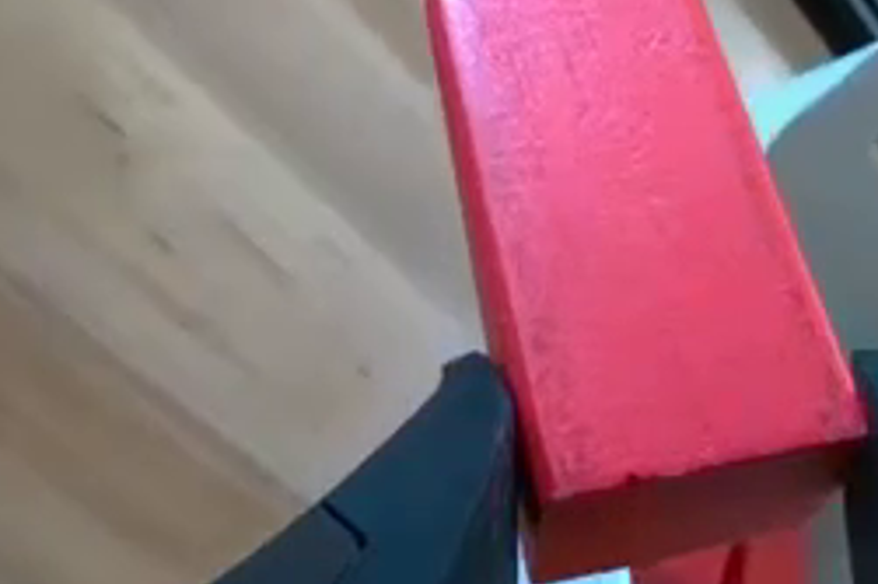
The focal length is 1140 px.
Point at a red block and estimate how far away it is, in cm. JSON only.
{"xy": [659, 330], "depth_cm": 10.1}
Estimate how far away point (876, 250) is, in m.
0.373
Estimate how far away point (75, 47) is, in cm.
24.0
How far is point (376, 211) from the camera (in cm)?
28.5
